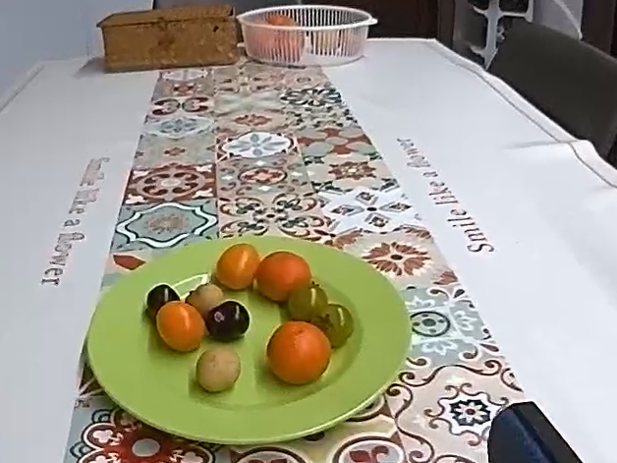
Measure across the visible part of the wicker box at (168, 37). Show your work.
Actual span ~ 24.8 cm
Edges: (104, 42), (236, 33)
Span in the image = sqrt((236 - 104)**2 + (42 - 33)**2) = 132 px
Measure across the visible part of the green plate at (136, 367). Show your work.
Actual span ~ 21.4 cm
Edges: (86, 345), (409, 336)
Span in the image = sqrt((409 - 86)**2 + (345 - 336)**2) = 323 px
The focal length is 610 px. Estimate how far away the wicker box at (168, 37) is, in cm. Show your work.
Depth = focal length * actual span / span in the image = 610 * 24.8 / 132 = 114.6 cm
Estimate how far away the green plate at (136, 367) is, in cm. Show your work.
Depth = focal length * actual span / span in the image = 610 * 21.4 / 323 = 40.4 cm
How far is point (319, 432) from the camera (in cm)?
34.3
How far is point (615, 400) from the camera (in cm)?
33.5
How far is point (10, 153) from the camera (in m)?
0.776
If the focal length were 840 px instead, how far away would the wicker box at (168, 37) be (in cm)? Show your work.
Depth = focal length * actual span / span in the image = 840 * 24.8 / 132 = 157.8 cm
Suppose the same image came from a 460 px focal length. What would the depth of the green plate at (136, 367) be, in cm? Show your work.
Depth = focal length * actual span / span in the image = 460 * 21.4 / 323 = 30.5 cm
